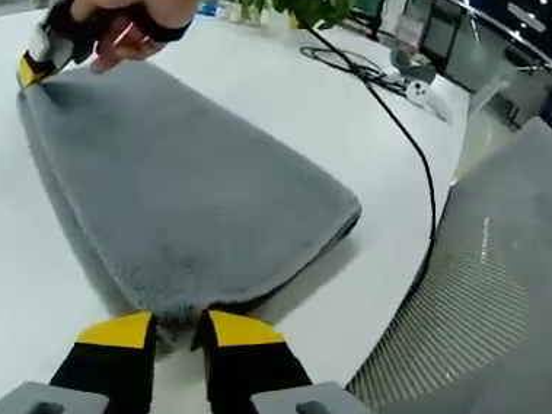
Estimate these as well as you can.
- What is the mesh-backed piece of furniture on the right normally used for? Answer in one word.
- sitting
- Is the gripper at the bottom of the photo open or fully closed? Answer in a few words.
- slightly open
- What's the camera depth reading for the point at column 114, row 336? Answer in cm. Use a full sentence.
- In this image, the depth of the point at column 114, row 336 is roughly 8.1 cm.
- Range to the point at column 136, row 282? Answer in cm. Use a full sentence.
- Seen from the camera, the point at column 136, row 282 lies at a depth of 13.3 cm.
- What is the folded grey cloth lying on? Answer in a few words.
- a white table
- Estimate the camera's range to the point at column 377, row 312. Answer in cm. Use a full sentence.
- From the viewpoint of this photo, the point at column 377, row 312 is 19.9 cm away.
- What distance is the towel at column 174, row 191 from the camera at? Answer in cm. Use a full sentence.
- Measured from the camera, the towel at column 174, row 191 is 19.2 cm away.
